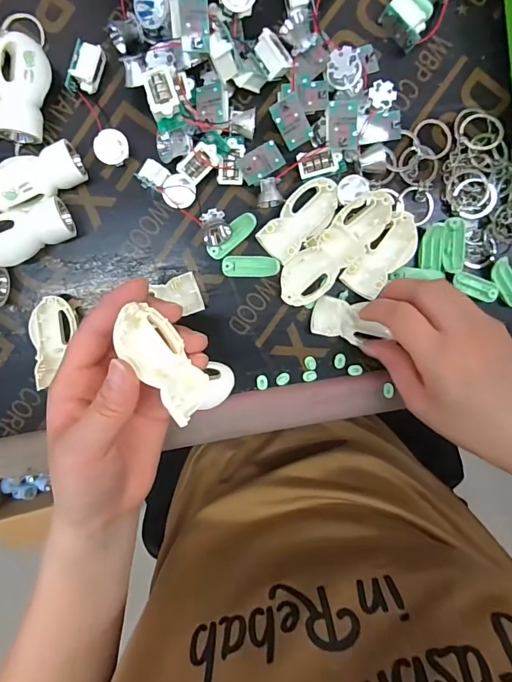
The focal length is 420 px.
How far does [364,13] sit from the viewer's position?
0.287 meters

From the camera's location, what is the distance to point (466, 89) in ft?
1.002

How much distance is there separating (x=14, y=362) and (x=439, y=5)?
1.319 ft

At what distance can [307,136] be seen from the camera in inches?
10.96

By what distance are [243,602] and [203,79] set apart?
0.338 metres

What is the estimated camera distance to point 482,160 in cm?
31.0

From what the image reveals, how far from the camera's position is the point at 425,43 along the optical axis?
0.963ft

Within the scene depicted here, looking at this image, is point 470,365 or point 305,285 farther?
point 305,285

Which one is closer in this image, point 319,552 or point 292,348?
point 319,552

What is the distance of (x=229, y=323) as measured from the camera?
12.53 inches

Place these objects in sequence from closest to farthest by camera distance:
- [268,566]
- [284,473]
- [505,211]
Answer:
[268,566], [505,211], [284,473]

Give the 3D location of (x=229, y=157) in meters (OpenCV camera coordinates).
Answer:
(-0.020, -0.130, 0.281)

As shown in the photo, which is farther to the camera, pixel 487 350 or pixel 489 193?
pixel 489 193

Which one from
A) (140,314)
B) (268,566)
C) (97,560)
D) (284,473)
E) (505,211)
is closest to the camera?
(140,314)

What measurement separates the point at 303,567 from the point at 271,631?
45mm

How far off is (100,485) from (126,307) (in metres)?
0.092

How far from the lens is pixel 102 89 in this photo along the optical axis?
0.277 meters

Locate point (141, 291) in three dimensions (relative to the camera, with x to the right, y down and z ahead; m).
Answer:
(-0.062, -0.028, 0.215)

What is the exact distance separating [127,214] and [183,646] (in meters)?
0.274

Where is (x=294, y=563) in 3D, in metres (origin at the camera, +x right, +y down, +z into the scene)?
(0.023, 0.142, 0.286)

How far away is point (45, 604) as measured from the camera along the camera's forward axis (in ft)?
0.852

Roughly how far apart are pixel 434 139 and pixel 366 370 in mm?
181

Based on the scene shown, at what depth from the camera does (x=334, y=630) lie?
240 mm
